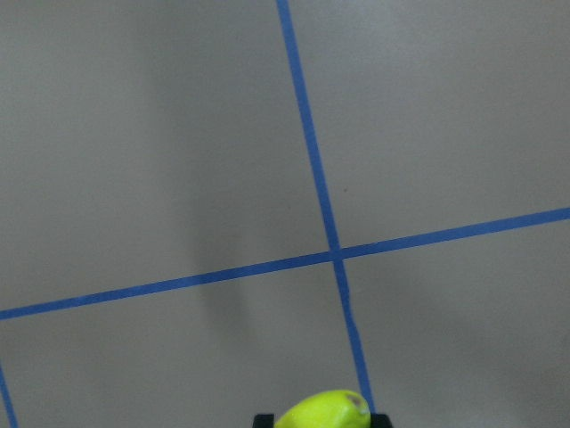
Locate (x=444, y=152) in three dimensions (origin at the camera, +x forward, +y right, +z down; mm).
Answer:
(355, 138, -51)

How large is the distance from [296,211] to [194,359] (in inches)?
7.21

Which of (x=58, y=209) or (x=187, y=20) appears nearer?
(x=187, y=20)

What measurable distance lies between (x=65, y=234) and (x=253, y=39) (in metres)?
0.27

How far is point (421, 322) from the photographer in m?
0.37

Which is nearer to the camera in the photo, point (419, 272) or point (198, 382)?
point (419, 272)

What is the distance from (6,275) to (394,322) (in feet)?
1.33

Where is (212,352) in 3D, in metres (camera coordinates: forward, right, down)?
(0.410, -0.073, 0.140)

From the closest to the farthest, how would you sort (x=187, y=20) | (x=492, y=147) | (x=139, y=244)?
(x=492, y=147)
(x=187, y=20)
(x=139, y=244)

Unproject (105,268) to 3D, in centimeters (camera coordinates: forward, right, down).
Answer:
(41.8, -18.3, 5.7)

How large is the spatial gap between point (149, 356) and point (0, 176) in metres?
0.24

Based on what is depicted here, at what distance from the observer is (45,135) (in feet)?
1.35

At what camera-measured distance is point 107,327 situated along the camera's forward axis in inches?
16.76

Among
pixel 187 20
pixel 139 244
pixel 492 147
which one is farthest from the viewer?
pixel 139 244

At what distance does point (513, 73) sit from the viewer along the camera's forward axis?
339 mm

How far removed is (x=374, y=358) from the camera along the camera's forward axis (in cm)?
38.4

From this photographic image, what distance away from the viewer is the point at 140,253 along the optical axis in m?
0.41

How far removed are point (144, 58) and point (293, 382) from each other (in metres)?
0.34

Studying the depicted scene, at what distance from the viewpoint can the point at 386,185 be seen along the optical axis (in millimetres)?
365

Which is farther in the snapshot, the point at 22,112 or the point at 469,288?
the point at 22,112

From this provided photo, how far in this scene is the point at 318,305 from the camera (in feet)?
1.27

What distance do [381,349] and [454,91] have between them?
238mm

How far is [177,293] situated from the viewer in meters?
0.41
